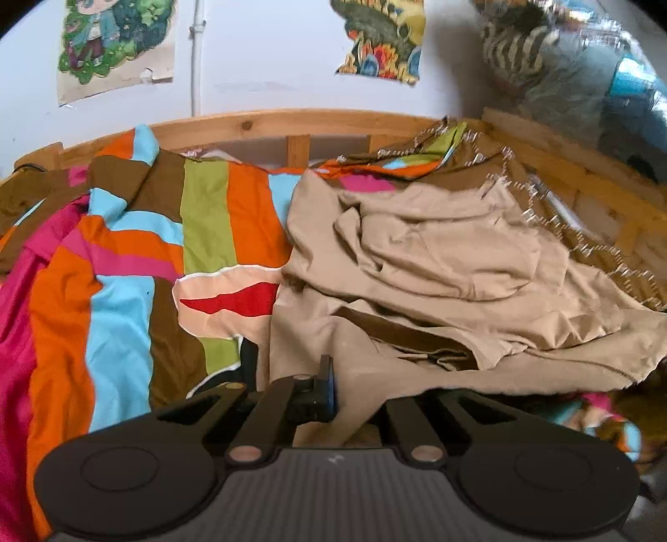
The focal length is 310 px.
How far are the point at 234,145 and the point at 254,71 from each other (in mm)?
171

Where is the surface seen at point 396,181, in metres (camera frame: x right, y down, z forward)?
(0.110, -0.215, 0.582)

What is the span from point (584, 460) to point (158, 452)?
0.309 feet

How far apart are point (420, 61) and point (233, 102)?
0.47 m

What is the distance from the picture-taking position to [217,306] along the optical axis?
0.34m

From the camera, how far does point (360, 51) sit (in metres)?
0.55

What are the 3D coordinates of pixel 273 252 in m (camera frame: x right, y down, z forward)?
(-0.095, -0.056, 0.435)

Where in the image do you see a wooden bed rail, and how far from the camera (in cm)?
(250, 123), 50.1 cm

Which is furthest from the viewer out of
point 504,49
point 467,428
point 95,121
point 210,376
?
point 504,49

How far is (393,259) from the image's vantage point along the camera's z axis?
0.40 m

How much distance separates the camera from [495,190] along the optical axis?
1.703ft

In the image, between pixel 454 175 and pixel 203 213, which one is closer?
pixel 203 213

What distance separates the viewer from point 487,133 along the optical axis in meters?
0.71

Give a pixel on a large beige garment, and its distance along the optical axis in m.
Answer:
[438, 259], 0.408 m

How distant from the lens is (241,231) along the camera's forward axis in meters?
0.43

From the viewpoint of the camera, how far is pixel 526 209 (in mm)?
544

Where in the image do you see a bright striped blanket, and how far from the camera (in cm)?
(125, 271), 26.2 cm

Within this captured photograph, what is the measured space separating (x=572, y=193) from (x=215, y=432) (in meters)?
0.80

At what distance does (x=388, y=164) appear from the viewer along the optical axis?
0.61m

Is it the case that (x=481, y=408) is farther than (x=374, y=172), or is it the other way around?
(x=374, y=172)
